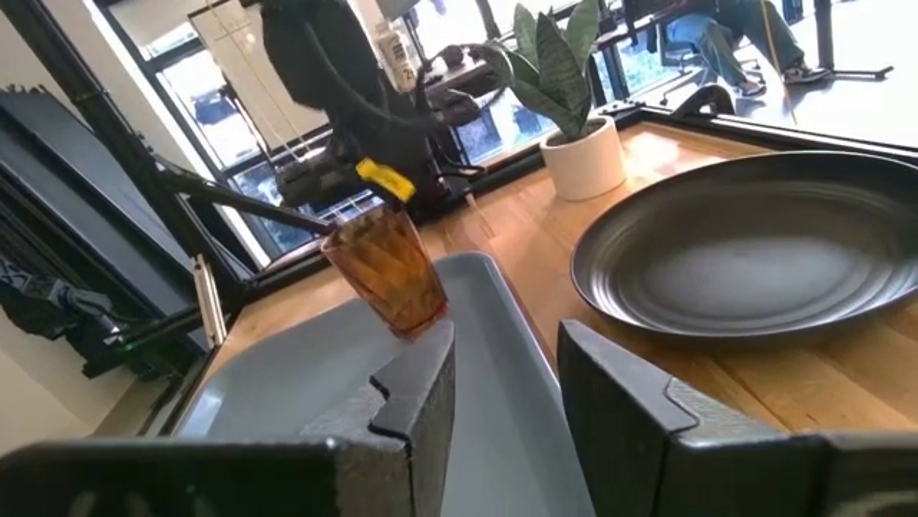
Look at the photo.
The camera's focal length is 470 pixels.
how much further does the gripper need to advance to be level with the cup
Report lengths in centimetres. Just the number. 29.8
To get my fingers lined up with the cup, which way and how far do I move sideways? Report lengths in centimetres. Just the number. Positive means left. 9.4
